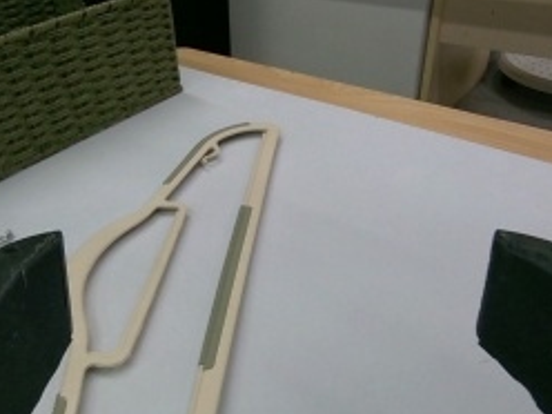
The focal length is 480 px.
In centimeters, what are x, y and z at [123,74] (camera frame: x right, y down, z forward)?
(-16.0, -13.8, 49.7)

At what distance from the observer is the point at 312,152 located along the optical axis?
1.464 feet

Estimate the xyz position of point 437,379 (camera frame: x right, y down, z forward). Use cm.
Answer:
(8.3, 9.0, 25.7)

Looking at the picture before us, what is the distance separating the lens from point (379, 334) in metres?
0.28

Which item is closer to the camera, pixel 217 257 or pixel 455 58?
pixel 217 257

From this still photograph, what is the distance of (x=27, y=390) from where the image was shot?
7.4 centimetres

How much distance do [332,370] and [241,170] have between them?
214 millimetres

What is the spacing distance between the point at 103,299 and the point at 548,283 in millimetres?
278

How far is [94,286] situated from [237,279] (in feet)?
0.32

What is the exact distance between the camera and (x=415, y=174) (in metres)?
0.41

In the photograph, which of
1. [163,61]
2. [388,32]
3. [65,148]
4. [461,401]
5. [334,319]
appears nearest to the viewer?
[461,401]

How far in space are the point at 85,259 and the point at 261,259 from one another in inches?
4.99

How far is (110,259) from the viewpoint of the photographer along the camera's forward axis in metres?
0.34

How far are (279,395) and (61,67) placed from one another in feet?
1.19

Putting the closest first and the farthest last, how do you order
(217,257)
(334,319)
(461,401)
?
(461,401) < (334,319) < (217,257)

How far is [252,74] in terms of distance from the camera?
2.104ft

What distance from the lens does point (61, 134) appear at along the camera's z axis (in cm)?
46.3

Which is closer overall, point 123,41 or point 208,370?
point 208,370

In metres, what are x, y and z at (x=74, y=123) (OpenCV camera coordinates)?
(-0.202, -0.084, 0.470)

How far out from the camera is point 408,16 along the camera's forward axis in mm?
1468

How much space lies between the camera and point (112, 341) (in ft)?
0.92

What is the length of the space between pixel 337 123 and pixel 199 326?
0.899ft

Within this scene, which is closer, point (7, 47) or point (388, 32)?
point (7, 47)
